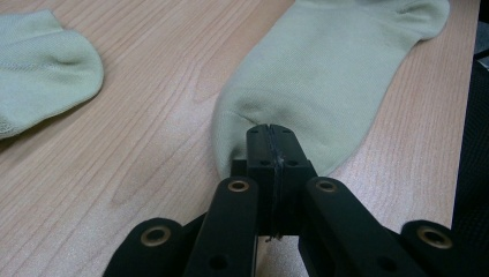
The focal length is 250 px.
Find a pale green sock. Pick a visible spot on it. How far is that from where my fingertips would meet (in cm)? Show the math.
Where the fingertips would meet: at (265, 155), depth ≈ 11.4 cm
Pale green sock: at (309, 81), depth ≈ 13.1 cm
Ahead = object depth − fingertip depth = 13.1 − 11.4 = 1.7 cm
Right of the fingertips ≈ 2.4 cm
Down from the fingertips ≈ -3.7 cm
Distance = √(ahead² + right² + down²) = √(1.7² + 2.4² + (-3.7)²) = 4.7 cm
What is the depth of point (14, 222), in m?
0.10
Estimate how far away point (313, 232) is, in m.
0.07
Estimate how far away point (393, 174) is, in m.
0.11
